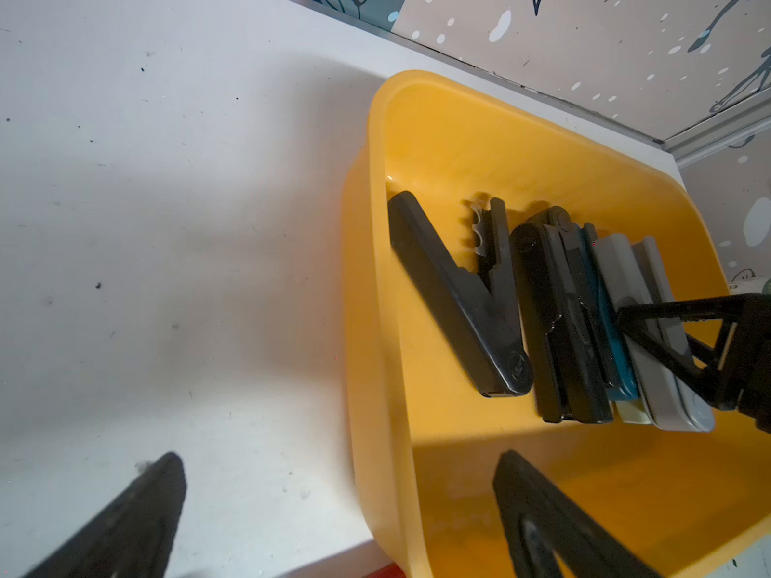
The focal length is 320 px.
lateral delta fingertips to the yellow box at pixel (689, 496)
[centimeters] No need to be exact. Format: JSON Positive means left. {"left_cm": -25}
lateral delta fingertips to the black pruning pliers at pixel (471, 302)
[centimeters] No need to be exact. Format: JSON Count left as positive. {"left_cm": -8}
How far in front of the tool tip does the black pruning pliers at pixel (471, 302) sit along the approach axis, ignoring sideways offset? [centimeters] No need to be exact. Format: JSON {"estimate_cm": 11}
